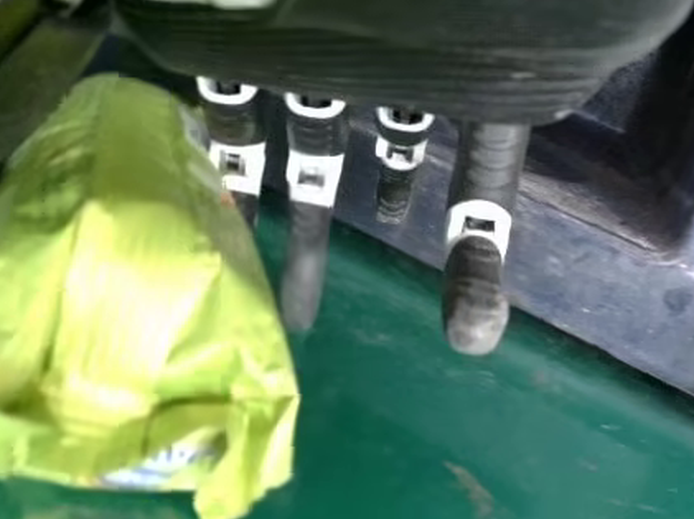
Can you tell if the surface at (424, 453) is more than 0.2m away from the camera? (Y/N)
N

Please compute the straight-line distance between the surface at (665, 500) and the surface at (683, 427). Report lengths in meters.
approx. 0.037m

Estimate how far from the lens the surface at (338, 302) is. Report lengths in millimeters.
approx. 177mm

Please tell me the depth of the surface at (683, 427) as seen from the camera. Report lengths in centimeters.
approx. 16.2cm

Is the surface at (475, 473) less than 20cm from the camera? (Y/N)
Y

